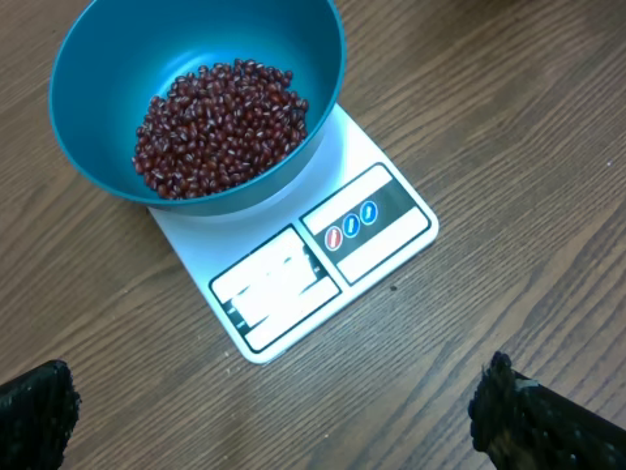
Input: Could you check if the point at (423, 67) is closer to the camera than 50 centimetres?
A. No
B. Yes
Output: B.
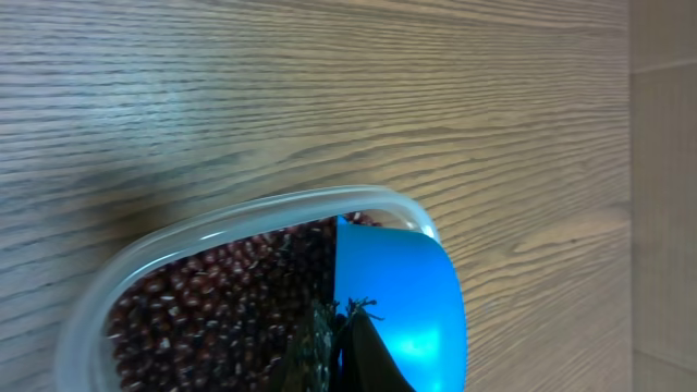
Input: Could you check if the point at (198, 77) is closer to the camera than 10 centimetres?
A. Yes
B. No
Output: B.
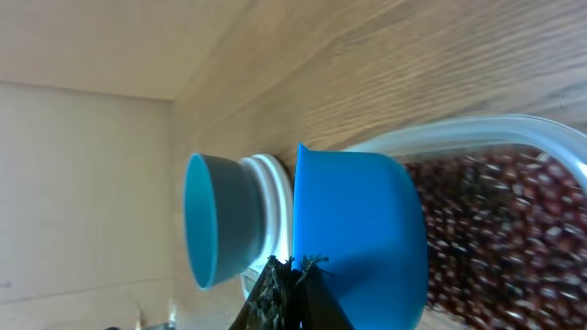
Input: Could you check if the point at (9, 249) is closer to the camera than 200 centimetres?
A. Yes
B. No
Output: A.
